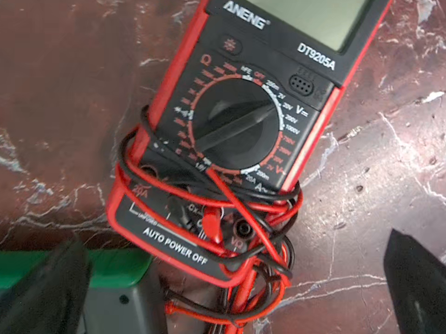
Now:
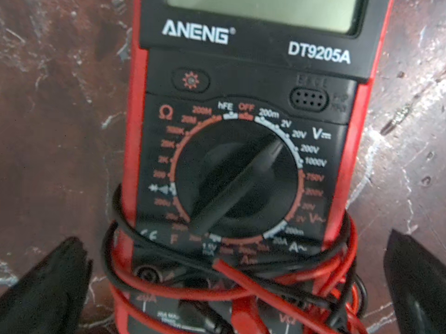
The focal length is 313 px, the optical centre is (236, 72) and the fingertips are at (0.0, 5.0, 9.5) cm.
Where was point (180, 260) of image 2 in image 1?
[178, 166]
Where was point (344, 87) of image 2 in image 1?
[326, 85]
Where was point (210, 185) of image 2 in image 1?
[217, 120]
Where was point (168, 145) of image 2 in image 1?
[199, 83]
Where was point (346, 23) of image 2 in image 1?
[338, 45]
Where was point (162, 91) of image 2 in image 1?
[208, 45]
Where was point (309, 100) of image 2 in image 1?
[300, 85]
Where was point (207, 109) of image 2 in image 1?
[233, 67]
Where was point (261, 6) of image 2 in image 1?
[289, 14]
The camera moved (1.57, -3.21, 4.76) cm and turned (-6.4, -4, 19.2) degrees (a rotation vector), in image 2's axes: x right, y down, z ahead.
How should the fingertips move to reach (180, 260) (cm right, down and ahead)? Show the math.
In image 1: (178, 166)
Lens distortion: small
With the camera's turn undone = (178, 166) rotated by (6.4, 4, -19.2) degrees = (228, 139)
Disparity in y = 139 - 260 = -121 px
Pixels from centre = 139 - 72 = 67 px
Depth = (focal length × move down - pixels from centre × move ahead) / disparity = (313 × (-3.21) - 67 × 4.76) / (-121) = (-1004.73 - 318.92) / (-121) = -1323.65 / (-121) = 10.9 cm
Right of the camera ≈ -2.0 cm
Down from the camera ≈ 6.1 cm
From the fingertips = (right, down, depth) - fingertips = (-2.0, 6.1, 10.9) - (0.0, 5.0, 9.5) = (-2.0, 1.1, 1.4) cm
Would the fingertips close on that exact spot? maybe
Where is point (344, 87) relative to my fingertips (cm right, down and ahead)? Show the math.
In image 1: (326, 85)
Lens distortion: small
With the camera's turn undone = (326, 85) rotated by (6.4, 4, -19.2) degrees = (344, 16)
Disparity in y = 16 - 87 = -71 px
Pixels from centre = 16 - 72 = -56 px
Depth = (focal length × move down - pixels from centre × move ahead) / disparity = (313 × (-3.21) - (-56) × 4.76) / (-71) = (-1004.73 - (-266.56)) / (-71) = -738.17 / (-71) = 10.4 cm
Right of the camera = (x - centre x) × depth / focal length = (344 - 236) × 10.4 / 313 = 3.6 cm
Down from the camera = (y - centre y) × depth / focal length = (87 - 72) × 10.4 / 313 = 0.5 cm
From the fingertips = (right, down, depth) - fingertips = (3.6, 0.5, 10.4) - (0.0, 5.0, 9.5) = (3.6, -4.5, 0.9) cm
Would the fingertips close on that exact spot? no
